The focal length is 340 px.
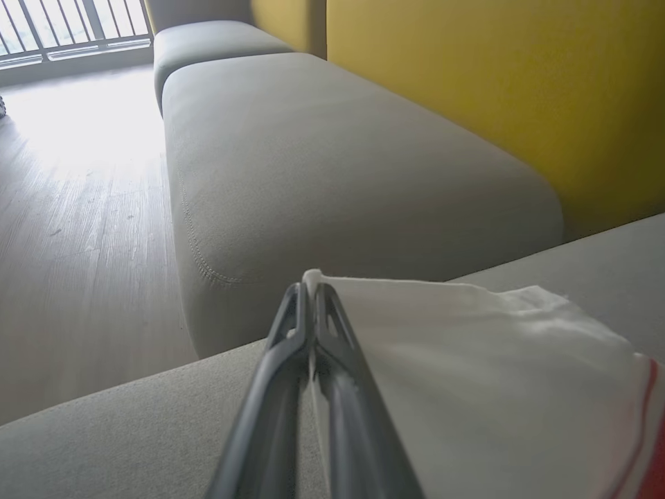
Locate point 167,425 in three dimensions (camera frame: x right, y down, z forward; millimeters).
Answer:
(-112, 121, 223)

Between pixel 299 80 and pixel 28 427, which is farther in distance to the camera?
pixel 299 80

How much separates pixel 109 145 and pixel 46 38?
1.843 meters

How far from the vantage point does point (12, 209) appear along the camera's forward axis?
1.064 meters

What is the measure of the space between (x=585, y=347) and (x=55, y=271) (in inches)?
44.08

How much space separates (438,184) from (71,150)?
5.403 ft

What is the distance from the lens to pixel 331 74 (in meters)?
0.855

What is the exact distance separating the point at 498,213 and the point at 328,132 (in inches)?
11.72

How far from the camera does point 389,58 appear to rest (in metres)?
0.883

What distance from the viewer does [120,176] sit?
1.221 meters

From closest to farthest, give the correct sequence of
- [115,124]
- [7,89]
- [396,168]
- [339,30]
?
[396,168] → [339,30] → [115,124] → [7,89]

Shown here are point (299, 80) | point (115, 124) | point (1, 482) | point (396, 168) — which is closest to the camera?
point (1, 482)

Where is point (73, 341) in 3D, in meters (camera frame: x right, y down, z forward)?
(-0.577, 0.206, 0.706)

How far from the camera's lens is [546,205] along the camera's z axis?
1.722 feet

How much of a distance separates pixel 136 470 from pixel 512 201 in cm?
52.7

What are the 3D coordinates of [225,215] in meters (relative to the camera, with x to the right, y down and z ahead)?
(-0.140, -0.045, 0.429)

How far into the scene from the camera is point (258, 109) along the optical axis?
2.209 ft

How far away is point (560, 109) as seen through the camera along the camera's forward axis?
0.536 meters

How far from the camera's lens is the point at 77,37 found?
2.362 m

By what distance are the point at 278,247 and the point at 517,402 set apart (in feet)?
0.879

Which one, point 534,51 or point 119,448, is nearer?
point 119,448

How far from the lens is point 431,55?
746mm

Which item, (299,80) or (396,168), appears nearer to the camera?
(396,168)
